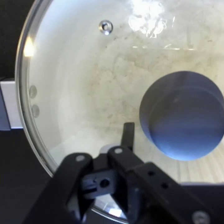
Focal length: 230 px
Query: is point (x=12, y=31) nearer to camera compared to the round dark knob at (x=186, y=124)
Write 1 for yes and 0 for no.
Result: 0
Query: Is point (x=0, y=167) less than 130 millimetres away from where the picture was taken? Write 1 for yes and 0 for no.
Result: 0
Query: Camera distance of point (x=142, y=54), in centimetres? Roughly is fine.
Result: 25 centimetres
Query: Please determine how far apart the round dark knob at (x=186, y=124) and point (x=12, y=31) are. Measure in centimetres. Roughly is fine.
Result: 21 centimetres
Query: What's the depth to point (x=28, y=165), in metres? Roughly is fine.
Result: 0.31 metres
